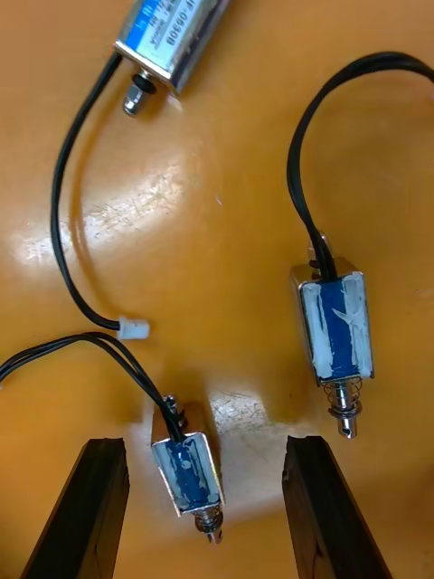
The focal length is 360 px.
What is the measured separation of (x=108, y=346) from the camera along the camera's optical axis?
0.342ft

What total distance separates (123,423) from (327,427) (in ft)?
0.216

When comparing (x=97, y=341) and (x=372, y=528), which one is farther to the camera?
(x=372, y=528)

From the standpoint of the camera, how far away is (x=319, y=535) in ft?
0.231

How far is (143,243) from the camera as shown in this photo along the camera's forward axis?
0.098 meters

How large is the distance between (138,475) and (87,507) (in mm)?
46

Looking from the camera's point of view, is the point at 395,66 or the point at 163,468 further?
the point at 163,468

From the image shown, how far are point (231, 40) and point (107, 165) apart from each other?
0.140ft

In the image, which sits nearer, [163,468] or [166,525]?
[163,468]

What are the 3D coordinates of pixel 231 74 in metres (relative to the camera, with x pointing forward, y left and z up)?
(0.085, -0.006, 0.050)

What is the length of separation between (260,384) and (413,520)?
77 millimetres

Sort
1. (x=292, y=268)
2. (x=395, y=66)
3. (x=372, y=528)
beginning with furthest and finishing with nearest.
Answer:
1. (x=372, y=528)
2. (x=292, y=268)
3. (x=395, y=66)

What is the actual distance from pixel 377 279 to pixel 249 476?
0.254ft

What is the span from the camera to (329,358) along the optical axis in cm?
9.0

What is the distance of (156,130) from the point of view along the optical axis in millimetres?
90

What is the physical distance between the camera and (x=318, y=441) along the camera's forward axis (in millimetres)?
95

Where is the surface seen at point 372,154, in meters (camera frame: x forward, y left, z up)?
(0.089, -0.042, 0.032)

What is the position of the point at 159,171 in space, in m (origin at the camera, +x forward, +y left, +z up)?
(0.092, 0.013, 0.028)

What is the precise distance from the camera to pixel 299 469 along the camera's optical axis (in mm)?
87

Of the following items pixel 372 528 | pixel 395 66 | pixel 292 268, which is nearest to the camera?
pixel 395 66

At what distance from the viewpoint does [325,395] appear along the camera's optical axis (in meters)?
0.109

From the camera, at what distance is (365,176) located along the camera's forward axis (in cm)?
9.1
